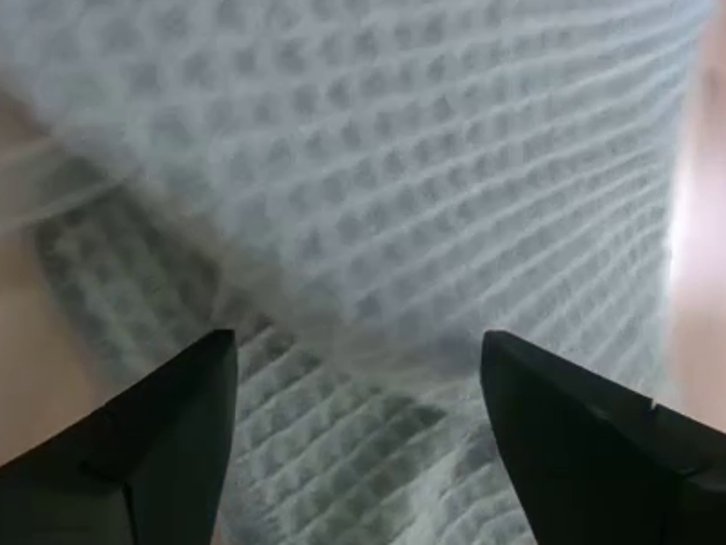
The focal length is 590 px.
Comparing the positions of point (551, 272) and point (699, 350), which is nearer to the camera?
point (551, 272)

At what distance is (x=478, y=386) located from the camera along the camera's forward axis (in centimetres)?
13.6

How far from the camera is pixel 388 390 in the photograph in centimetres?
13.3

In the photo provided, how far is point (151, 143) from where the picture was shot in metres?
0.090

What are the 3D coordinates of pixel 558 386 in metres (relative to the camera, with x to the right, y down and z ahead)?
(0.027, 0.016, 0.085)

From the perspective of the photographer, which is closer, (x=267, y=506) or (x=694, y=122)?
(x=267, y=506)

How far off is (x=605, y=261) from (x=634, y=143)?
39 millimetres

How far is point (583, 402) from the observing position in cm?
8.0

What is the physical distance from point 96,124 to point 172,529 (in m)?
0.059

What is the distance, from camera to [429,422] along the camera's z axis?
140mm

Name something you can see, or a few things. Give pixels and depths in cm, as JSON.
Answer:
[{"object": "grey cloth", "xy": [343, 147], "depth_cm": 11.0}]

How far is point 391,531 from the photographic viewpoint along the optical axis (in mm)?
135

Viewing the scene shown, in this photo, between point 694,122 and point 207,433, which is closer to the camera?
point 207,433

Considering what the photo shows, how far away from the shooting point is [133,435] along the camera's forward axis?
0.065 m

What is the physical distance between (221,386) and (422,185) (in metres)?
0.060

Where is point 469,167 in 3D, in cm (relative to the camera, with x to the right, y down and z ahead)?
(2.3, -2.3, 13.1)

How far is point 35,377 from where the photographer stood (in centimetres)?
11.4

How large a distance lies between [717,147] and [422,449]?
7.44 inches
